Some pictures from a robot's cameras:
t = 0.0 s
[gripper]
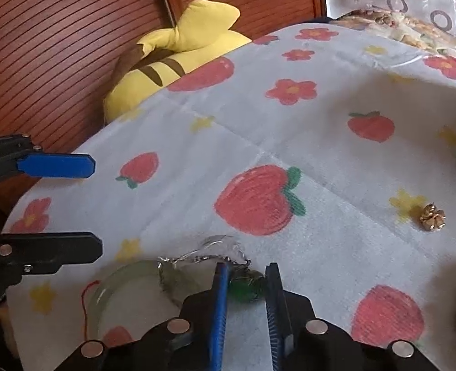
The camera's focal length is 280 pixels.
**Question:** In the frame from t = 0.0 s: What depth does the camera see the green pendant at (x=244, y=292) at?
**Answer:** Looks like 12.3 cm.

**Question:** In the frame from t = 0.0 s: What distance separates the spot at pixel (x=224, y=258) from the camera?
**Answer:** About 13.6 cm from the camera.

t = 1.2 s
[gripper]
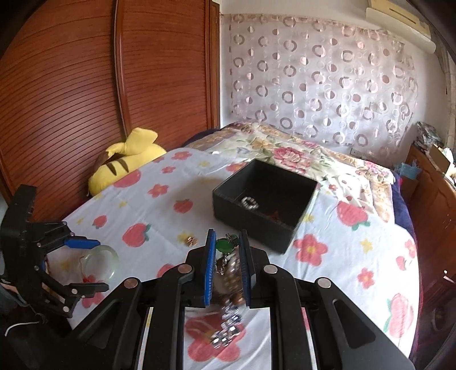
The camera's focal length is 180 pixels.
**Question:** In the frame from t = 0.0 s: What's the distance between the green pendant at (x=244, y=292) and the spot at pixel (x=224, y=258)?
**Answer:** Best guess: 2.1 cm.

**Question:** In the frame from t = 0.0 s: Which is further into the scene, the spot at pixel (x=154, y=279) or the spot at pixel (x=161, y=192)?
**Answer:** the spot at pixel (x=161, y=192)

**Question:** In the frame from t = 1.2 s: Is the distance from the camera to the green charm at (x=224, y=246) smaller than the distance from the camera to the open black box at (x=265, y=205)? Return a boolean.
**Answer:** true

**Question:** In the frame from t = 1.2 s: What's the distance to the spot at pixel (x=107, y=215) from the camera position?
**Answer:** The depth is 28.8 cm.

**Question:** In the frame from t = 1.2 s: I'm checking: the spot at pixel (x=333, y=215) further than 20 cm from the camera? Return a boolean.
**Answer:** true

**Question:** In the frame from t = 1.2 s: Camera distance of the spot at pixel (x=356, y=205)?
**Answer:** 65.8 cm.

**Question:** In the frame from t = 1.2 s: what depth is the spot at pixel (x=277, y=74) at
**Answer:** It's 160.5 cm away.

